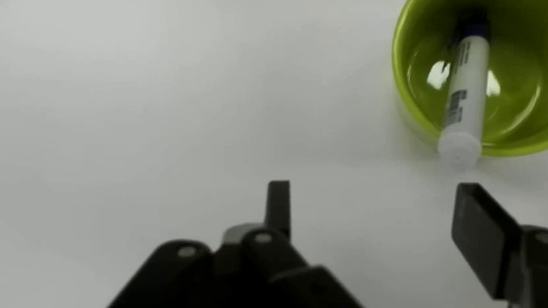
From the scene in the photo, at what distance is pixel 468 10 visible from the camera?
0.789 ft

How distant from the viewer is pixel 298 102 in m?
0.306

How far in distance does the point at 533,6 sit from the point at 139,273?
0.685 feet

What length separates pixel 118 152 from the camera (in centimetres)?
33.6

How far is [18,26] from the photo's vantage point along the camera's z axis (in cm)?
35.9

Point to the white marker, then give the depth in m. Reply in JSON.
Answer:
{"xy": [468, 81], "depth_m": 0.197}

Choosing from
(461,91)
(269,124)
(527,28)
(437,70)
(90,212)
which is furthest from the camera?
(90,212)

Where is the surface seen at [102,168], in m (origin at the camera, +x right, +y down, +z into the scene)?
(-0.118, 0.010, 0.339)

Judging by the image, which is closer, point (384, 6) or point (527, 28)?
point (527, 28)

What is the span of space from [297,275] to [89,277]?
0.281 m

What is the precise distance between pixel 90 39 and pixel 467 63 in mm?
255

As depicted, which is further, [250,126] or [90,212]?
[90,212]

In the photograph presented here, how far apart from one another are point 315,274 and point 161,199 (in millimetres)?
242

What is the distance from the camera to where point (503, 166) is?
0.276 meters

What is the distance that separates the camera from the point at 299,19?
12.06 inches

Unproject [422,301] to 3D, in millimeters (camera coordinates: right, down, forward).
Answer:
(88, 87, 285)

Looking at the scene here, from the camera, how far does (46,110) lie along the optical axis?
0.352m

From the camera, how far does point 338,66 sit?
11.80 inches
